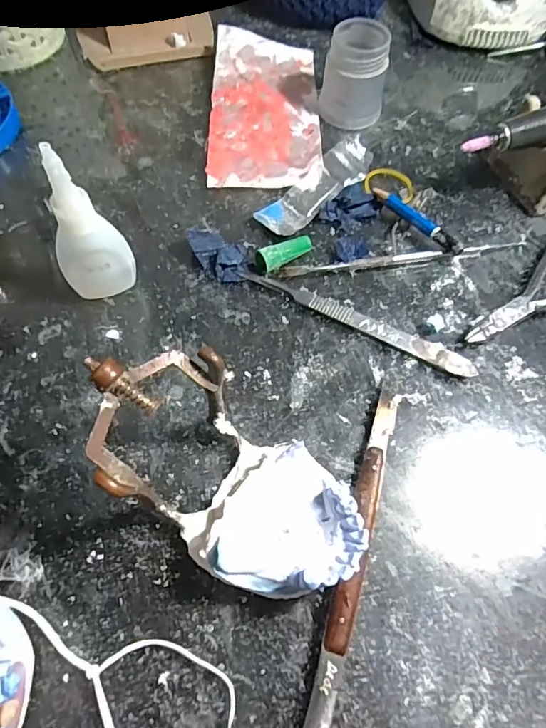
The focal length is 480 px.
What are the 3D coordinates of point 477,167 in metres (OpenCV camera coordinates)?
(0.137, -0.131, 0.323)

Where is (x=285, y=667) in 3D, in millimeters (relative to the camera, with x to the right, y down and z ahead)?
(5, 119, 190)

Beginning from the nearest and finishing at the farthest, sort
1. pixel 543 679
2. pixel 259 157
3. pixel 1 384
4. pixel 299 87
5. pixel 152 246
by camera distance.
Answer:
pixel 543 679, pixel 1 384, pixel 152 246, pixel 259 157, pixel 299 87

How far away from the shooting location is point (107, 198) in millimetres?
301

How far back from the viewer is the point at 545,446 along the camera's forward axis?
23.4 centimetres

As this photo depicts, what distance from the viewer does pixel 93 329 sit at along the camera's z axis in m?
0.257

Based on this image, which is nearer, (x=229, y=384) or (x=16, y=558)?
(x=16, y=558)

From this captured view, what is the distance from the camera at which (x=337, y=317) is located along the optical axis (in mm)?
262

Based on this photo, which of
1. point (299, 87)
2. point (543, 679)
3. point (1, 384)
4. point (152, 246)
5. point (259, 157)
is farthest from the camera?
point (299, 87)

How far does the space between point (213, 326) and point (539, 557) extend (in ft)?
0.621

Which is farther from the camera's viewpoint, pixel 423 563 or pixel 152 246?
pixel 152 246

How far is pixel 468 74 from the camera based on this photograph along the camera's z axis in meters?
0.385

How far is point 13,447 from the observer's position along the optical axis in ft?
0.743

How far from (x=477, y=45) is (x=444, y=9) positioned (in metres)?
0.037

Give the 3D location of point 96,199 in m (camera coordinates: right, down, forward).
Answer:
(-0.109, -0.102, 0.300)

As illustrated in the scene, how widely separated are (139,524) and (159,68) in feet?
1.081

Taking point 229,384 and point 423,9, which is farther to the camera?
point 423,9

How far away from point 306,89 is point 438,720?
0.377 meters

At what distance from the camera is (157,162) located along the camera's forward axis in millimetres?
317

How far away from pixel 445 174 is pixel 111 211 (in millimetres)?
216

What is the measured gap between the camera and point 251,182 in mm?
308

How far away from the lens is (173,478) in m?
0.223

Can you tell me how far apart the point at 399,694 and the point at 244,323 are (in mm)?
181
